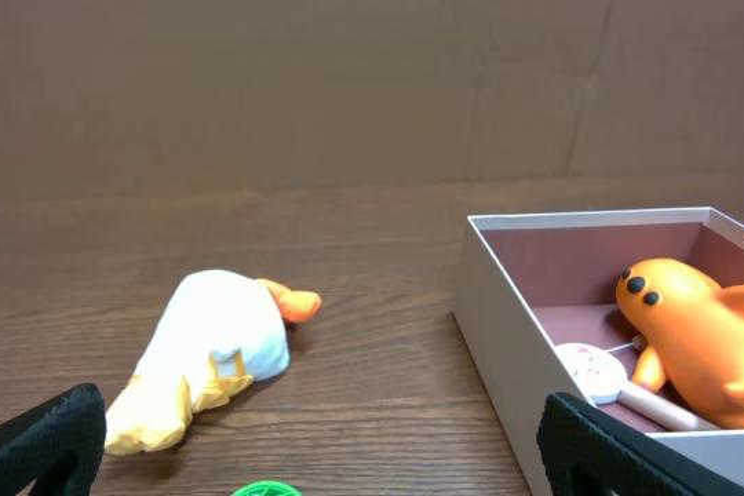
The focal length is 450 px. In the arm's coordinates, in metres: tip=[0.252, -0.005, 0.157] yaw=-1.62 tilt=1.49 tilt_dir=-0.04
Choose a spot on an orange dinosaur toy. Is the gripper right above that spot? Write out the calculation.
Orange dinosaur toy: at (699, 321)
Spot straight below the gripper: below the image
Error right in the image ≈ 0.237 m
Error up in the image ≈ 0.156 m
Image right, in the arm's axes = (cos(yaw), sin(yaw)) = (cos(-1.62), sin(-1.62)) = (-0.049, -0.999)
Image up, in the arm's axes = (-sin(yaw), cos(yaw)) = (0.999, -0.049)
Move = error right × image right + error up × image up = 0.237 × (-0.049, -0.999) + 0.156 × (0.999, -0.049) = (0.144, -0.244) m
Goal = tip + move = (0.252, -0.005) + (0.144, -0.244) = (0.396, -0.249) m
Distance to move = √(0.144² + (-0.244)²) = 0.283 m
Lined up (within 0.02 m)? 0.283 ≥ 0.02, so no
